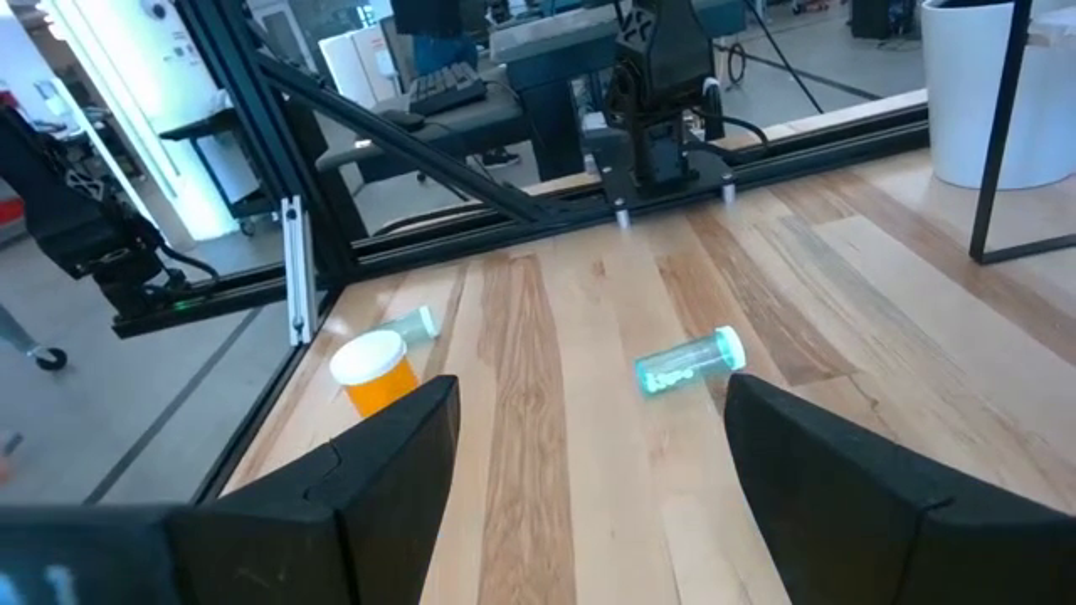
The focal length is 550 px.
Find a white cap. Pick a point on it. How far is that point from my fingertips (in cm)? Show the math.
Where the fingertips would meet: at (599, 398), depth ≈ 10.9 cm
White cap: at (363, 360), depth ≈ 32.3 cm
Forward = object depth - fingertip depth = 32.3 - 10.9 = 21.4 cm
Right of the fingertips ≈ -11.9 cm
Down from the fingertips ≈ 1.4 cm
Distance = sqrt(forward^2 + right^2 + down^2) = sqrt(21.4^2 + (-11.9)^2 + 1.4^2) = 24.5 cm
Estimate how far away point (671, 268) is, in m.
0.457
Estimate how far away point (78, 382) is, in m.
2.491
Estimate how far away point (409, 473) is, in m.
0.077
